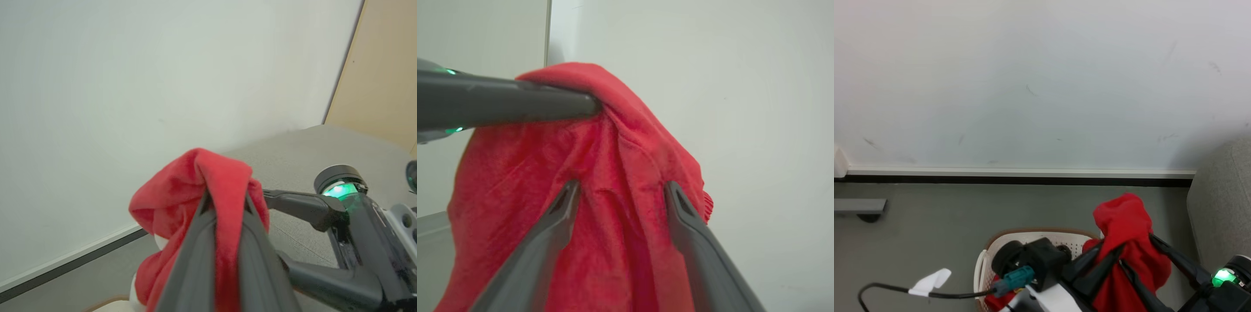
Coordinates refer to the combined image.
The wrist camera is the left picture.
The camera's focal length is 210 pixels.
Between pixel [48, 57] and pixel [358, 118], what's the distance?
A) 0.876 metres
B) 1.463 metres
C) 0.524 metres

B) 1.463 metres

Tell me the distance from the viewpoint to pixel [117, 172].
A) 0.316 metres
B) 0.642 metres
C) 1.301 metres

B) 0.642 metres

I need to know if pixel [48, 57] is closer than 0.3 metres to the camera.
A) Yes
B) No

B) No

